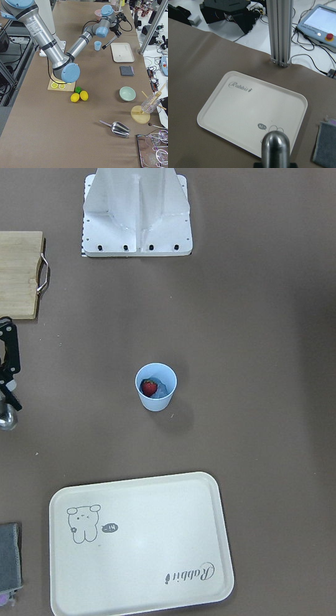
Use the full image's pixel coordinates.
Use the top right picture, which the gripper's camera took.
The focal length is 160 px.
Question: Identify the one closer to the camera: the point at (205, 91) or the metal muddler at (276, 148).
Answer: the metal muddler at (276, 148)

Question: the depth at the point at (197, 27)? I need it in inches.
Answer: 37.3 in

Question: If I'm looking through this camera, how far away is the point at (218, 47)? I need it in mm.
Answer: 692 mm

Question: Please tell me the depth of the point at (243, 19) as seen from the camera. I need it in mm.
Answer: 779 mm

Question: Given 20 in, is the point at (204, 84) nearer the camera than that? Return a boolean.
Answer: false

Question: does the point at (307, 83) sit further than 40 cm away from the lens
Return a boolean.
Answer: true

